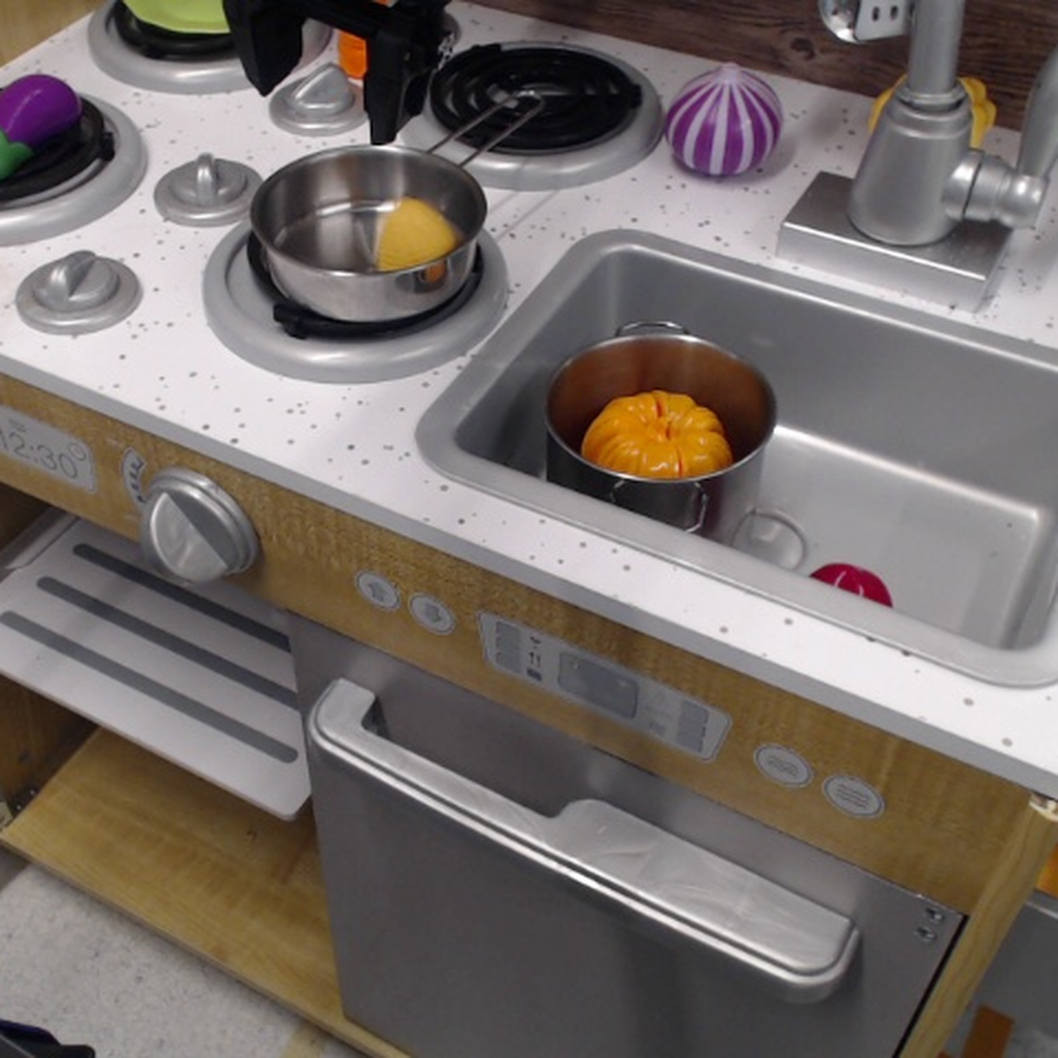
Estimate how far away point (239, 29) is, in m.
0.503
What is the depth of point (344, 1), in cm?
48.2
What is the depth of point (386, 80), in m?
0.480
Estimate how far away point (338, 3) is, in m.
0.481
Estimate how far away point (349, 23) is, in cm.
48.3
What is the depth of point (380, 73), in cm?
48.0
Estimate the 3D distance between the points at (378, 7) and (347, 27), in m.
0.014
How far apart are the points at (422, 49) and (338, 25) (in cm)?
3.6
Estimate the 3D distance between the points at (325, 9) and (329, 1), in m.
0.004
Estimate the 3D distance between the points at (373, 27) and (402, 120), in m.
0.042
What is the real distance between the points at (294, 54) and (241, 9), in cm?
4.1
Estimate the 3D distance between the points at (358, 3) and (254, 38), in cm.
4.7
